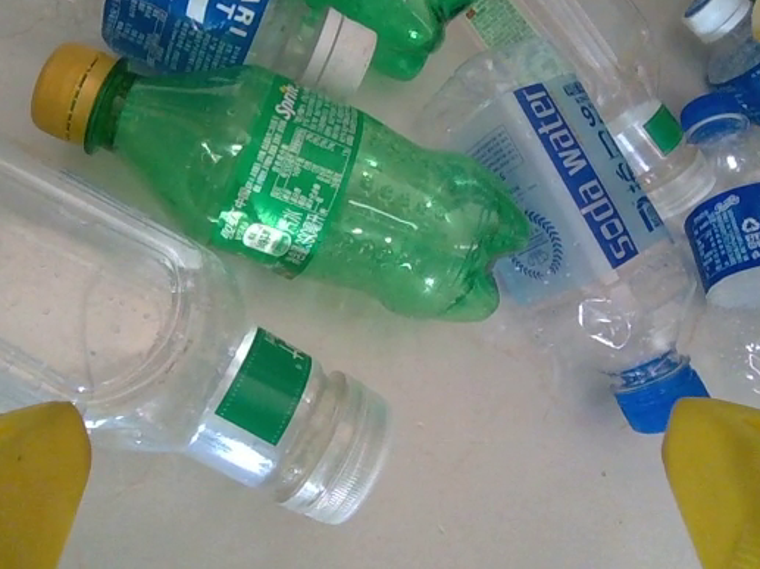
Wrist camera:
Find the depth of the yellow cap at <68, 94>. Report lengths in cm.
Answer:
16.6 cm
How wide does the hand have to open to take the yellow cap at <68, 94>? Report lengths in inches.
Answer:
0.7 in
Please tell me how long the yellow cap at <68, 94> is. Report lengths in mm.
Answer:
29 mm
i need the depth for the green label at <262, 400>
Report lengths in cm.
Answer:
15.1 cm
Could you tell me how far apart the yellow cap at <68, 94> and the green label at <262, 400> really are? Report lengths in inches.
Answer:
4.1 in
